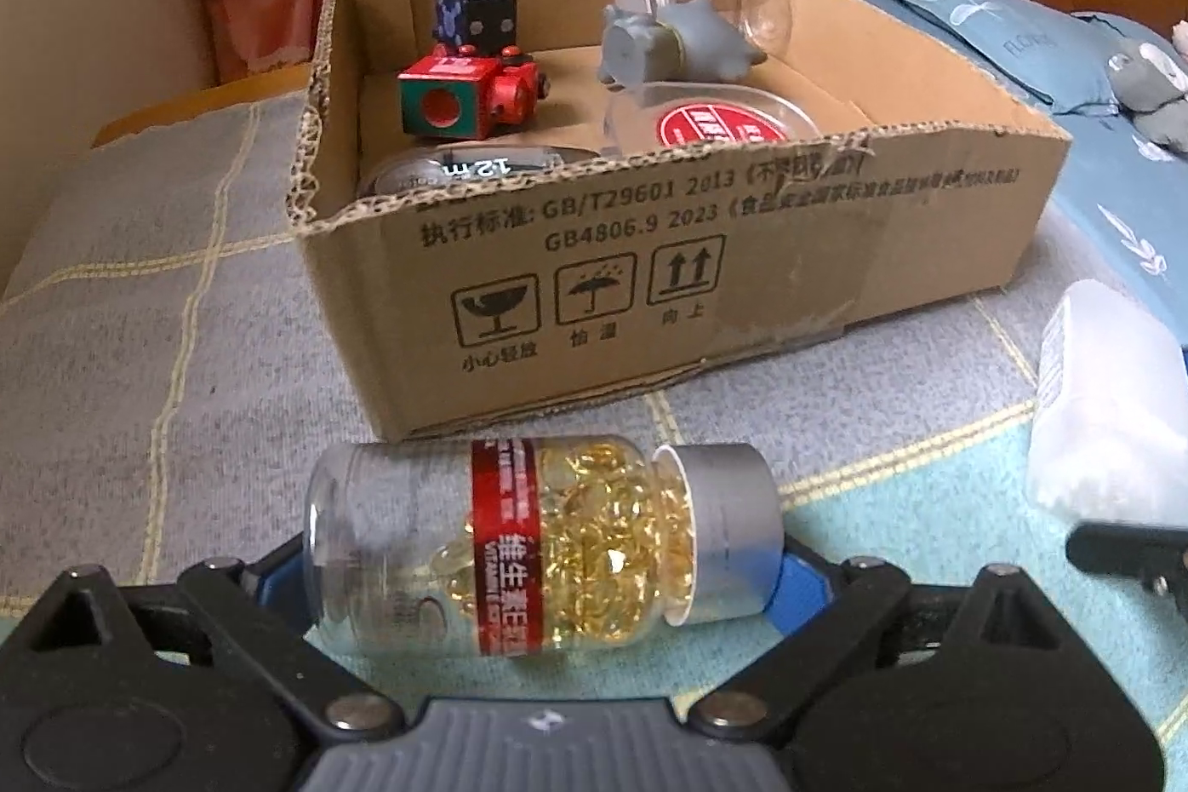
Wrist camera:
is the pill bottle at pixel [551, 542] over 3 inches wide
Answer:
no
Say the depth of the cardboard box. Roughly is fine. Don't use digits.
Answer:
six inches
Camera-to-grey plush toy at pixel [688, 43] range? Roughly is fine. Don't use digits.
Answer:
ten inches
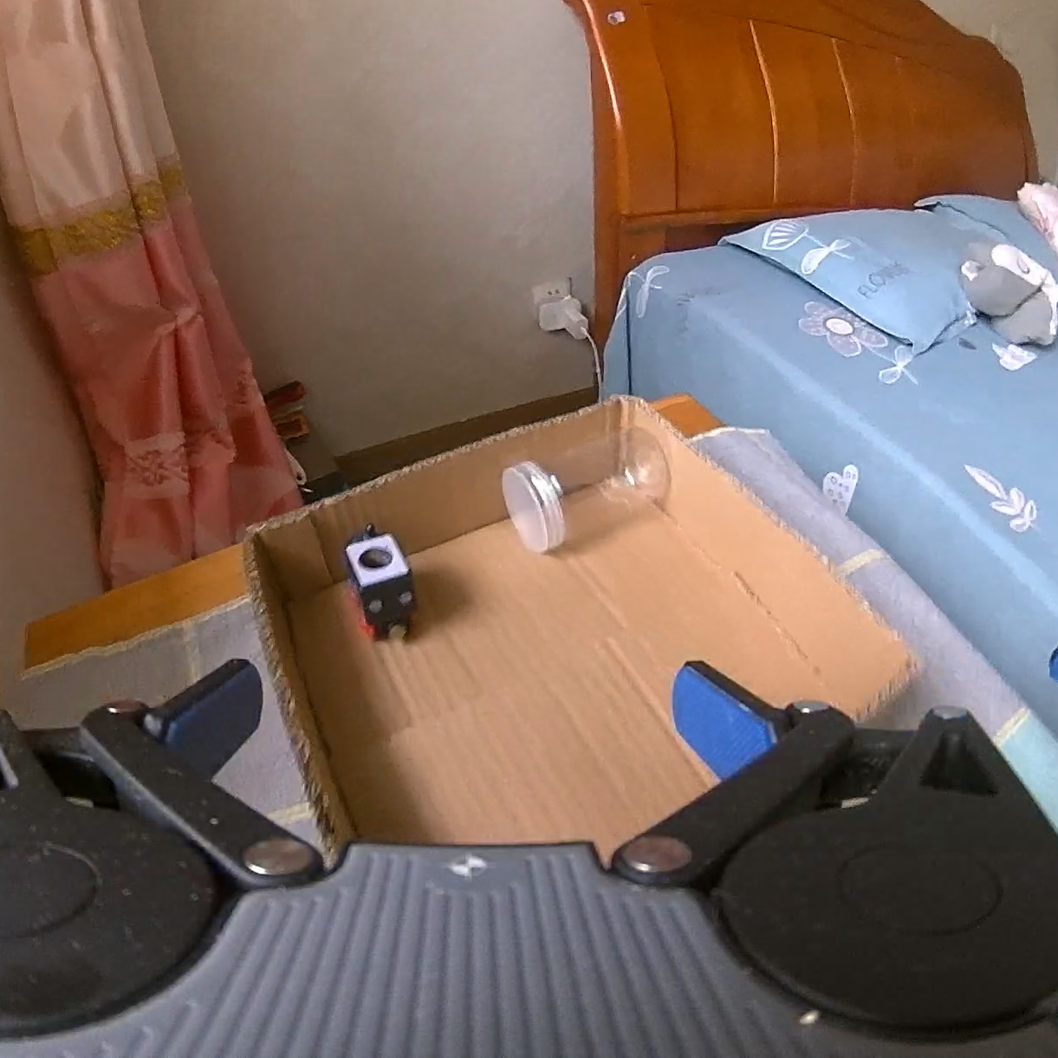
is the black cube toy over 2 inches wide
Answer:
no
Say the depth of the cardboard box. Roughly is fine. Don't use digits.
Answer:
twelve inches
Camera-to-black cube toy range? Roughly is fine. Don't use digits.
Answer:
twelve inches
